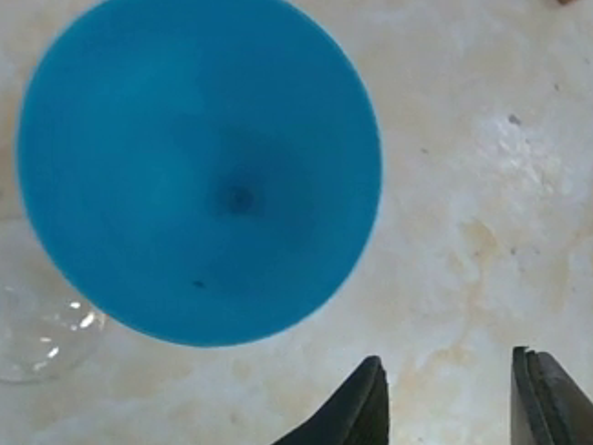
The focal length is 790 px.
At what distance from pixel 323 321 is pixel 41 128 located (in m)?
0.183

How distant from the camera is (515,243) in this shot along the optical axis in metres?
0.352

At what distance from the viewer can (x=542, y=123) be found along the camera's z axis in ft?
1.159

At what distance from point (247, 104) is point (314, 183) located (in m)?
0.029

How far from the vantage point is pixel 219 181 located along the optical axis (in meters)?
0.222

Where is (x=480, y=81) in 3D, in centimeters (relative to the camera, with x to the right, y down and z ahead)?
(8.4, -6.5, 35.5)

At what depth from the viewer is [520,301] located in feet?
1.151

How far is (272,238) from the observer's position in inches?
8.26

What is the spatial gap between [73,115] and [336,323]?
0.583 feet

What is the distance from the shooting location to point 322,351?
0.352m

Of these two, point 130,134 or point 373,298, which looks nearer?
point 130,134

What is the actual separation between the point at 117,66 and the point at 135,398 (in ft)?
0.602

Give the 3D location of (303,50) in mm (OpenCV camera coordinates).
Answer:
(3, -41, 196)

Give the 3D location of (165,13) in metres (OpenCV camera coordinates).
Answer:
(-0.030, -0.050, 0.202)

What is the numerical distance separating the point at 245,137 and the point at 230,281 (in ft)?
0.135

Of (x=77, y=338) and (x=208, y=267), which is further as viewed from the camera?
(x=77, y=338)

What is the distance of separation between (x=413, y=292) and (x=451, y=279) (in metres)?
0.018

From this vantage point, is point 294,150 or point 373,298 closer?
point 294,150

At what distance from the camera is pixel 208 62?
21.1 centimetres

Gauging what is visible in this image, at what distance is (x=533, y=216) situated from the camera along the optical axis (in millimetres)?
352

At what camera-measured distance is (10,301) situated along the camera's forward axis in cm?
35.5
